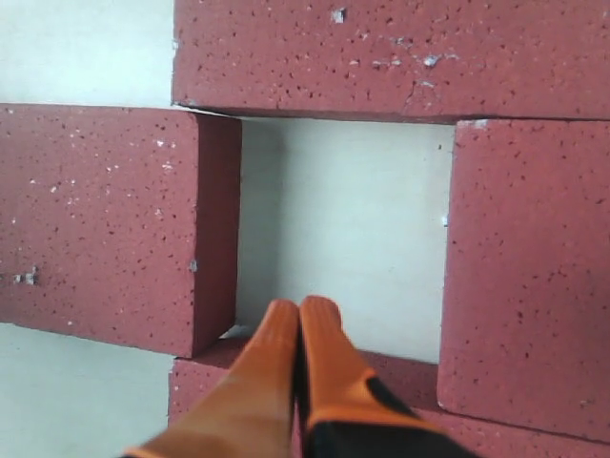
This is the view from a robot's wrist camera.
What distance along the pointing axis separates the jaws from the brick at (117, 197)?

About 12.0 centimetres.

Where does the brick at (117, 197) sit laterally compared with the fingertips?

Left by 9.0 centimetres.

